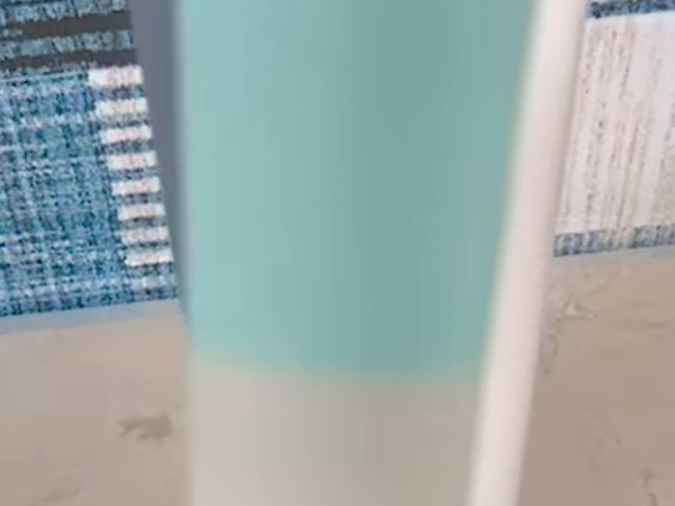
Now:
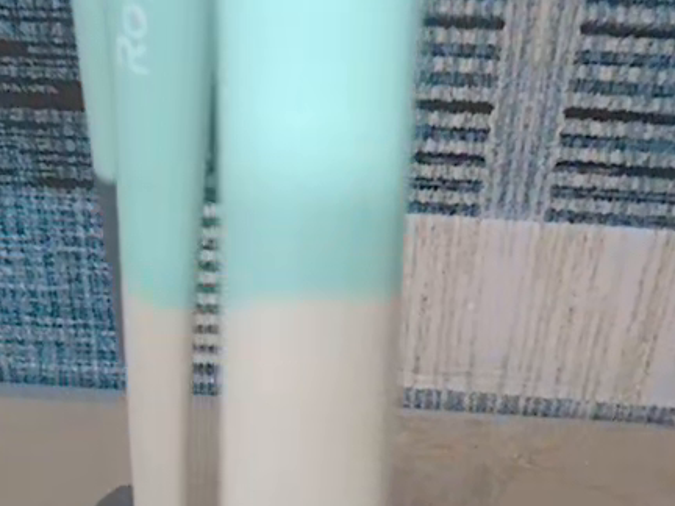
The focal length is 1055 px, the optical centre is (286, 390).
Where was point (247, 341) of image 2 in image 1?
moved
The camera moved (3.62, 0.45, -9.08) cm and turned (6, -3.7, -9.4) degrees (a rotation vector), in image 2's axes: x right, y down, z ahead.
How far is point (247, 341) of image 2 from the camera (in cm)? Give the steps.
Same point in image 1: it moved, so can't triangulate
Depth ≈ 7.8 cm
